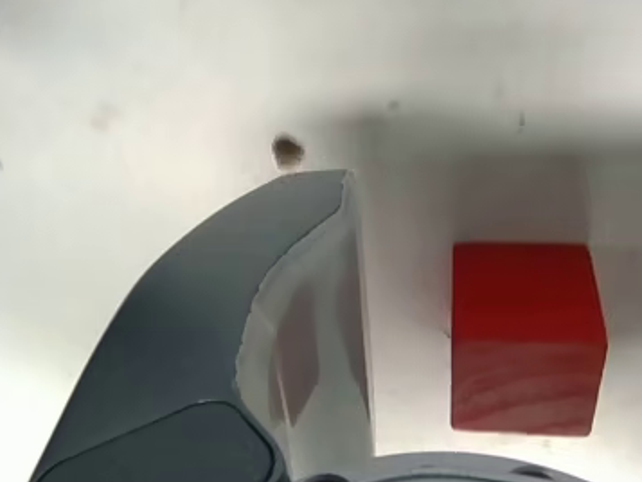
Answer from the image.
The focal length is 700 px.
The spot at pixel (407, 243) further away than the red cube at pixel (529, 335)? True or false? True
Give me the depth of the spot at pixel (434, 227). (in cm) 20.8 centimeters
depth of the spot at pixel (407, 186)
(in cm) 20.0 centimeters
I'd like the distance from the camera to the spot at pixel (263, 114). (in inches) 7.6 inches
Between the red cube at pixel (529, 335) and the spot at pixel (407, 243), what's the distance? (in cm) 5.0 centimeters
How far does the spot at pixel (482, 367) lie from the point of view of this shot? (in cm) 18.5 centimeters
